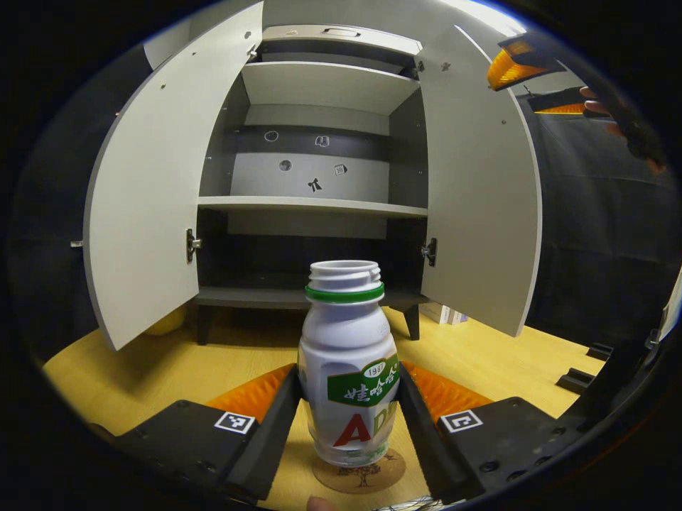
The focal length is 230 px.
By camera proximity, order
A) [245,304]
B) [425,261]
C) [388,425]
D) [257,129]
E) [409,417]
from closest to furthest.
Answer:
[409,417]
[388,425]
[245,304]
[425,261]
[257,129]

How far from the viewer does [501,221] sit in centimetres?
26.5

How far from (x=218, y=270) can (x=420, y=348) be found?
534mm

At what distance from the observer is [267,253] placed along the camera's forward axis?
0.619 metres

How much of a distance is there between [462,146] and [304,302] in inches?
17.51

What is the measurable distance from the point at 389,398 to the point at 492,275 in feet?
0.882

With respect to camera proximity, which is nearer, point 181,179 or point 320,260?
point 181,179

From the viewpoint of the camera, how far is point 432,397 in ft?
0.292

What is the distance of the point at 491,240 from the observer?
284mm

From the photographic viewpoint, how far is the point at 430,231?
43.9cm

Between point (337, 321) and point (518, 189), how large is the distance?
30.5 cm

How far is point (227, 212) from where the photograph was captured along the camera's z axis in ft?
1.808

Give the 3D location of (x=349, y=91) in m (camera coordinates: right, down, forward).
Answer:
(0.022, -0.569, 0.519)

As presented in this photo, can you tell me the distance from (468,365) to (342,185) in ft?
2.084

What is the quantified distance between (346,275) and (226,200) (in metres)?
0.353

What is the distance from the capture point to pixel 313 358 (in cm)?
10.0

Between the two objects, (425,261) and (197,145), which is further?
(425,261)

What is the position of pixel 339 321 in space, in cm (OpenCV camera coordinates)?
(-0.1, 3.5, 10.3)

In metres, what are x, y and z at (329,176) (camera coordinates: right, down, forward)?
(-0.037, -0.274, 0.654)

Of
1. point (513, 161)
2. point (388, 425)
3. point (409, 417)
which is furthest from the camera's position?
point (513, 161)

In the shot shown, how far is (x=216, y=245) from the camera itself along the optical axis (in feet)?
1.631

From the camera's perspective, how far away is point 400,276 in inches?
22.05
